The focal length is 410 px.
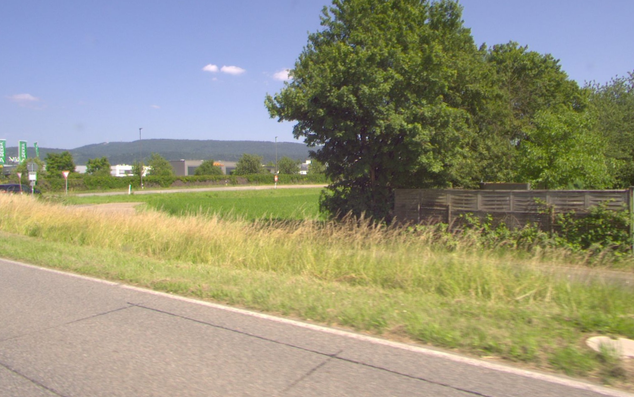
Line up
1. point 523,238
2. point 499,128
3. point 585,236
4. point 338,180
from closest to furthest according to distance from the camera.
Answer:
point 585,236
point 523,238
point 338,180
point 499,128

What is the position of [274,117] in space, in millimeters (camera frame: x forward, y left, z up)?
(12809, 1343, 2447)

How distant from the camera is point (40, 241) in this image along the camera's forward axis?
1185cm

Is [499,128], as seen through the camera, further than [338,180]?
Yes

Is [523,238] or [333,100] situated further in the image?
[523,238]

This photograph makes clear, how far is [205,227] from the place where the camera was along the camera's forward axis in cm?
1110

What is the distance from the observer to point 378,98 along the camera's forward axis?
11241mm

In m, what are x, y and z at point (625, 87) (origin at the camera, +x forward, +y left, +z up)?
(44.25, -34.63, 11.99)

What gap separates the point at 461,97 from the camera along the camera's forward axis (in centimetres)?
1936

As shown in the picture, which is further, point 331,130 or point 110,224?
point 110,224

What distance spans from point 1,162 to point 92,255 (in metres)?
87.1

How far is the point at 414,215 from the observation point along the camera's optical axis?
14.4 m

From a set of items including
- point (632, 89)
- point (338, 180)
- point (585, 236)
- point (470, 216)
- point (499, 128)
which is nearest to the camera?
point (585, 236)

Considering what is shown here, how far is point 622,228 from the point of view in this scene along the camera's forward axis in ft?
36.2

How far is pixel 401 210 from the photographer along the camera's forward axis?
14.7 metres

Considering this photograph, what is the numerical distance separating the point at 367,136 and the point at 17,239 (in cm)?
1084

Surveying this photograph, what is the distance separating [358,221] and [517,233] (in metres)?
5.50

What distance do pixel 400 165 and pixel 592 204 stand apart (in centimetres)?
562

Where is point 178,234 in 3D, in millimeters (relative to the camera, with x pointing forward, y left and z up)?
(10270, 3423, -862)

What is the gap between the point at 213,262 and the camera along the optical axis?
882 centimetres

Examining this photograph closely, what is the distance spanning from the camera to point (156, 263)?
8.05 metres

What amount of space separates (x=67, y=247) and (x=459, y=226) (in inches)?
449

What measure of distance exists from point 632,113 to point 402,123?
3727 centimetres
